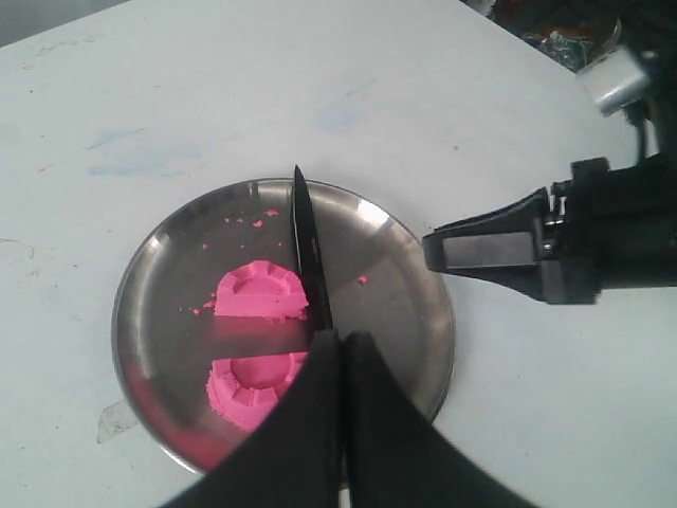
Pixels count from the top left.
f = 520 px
How far ahead along the tool axis is the plate located at (384, 293) from the TCP in inches? Answer: about 12 inches
What is the current distance between the fingertips and the blade located at (309, 258) in inches? Answer: about 13 inches
Before grasping the plate located at (384, 293), does the gripper need to go left? Answer: no
